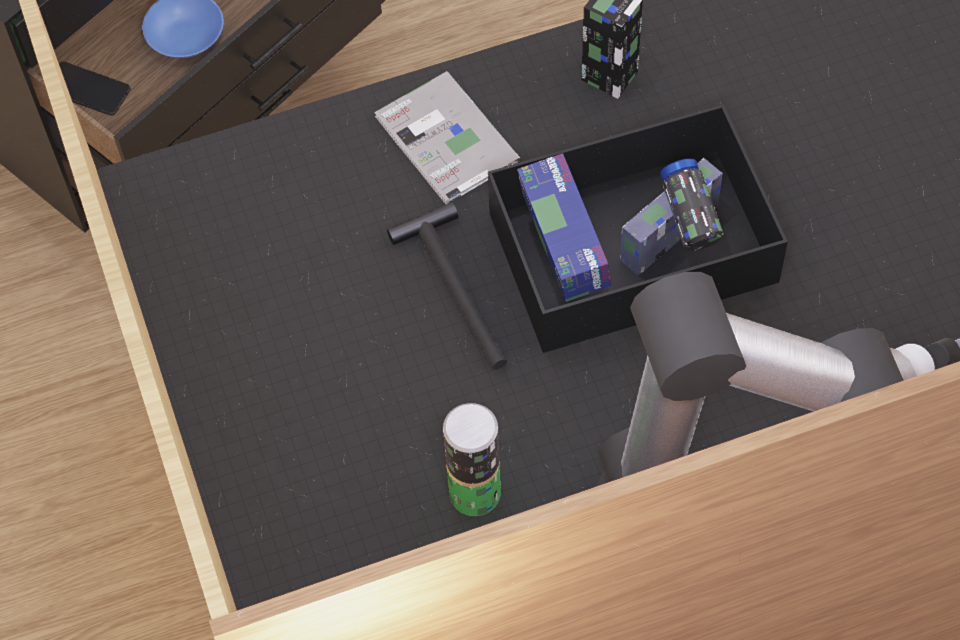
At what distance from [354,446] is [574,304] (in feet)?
1.259

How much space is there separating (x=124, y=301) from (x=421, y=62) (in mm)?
1763

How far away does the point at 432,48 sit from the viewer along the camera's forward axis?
4148 millimetres

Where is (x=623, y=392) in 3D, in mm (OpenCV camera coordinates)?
(213, 107, 2937)

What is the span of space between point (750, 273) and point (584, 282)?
0.261m

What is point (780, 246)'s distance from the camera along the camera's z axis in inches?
114.99

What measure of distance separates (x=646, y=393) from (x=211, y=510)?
2.351ft

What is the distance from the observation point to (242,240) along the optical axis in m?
3.084

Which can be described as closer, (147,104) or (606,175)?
(606,175)

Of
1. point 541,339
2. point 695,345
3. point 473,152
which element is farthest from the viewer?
point 473,152

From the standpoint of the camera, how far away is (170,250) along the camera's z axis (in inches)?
121.20

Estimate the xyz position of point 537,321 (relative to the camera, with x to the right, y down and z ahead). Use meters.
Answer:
(0.085, 0.002, 2.936)

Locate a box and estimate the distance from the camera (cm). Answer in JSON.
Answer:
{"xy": [611, 43], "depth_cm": 308.0}

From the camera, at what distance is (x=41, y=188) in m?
3.945

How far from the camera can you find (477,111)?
317.5 centimetres

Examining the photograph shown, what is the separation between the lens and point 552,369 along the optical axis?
2959mm

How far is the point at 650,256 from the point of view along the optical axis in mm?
3012

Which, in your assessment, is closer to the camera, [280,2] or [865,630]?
[865,630]
